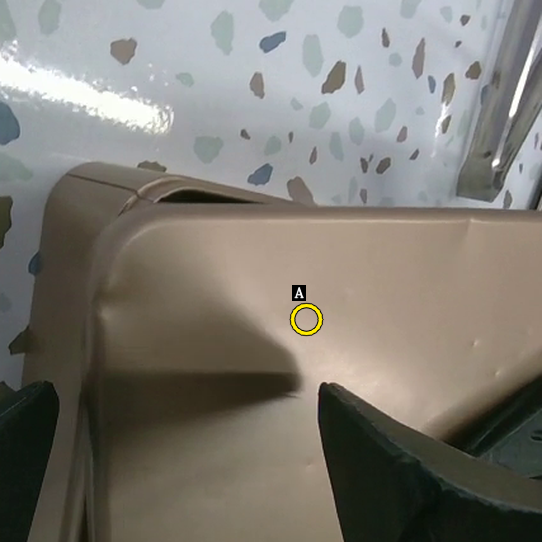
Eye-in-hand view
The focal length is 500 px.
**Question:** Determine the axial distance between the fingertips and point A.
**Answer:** 1.4 cm

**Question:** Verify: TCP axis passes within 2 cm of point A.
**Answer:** No

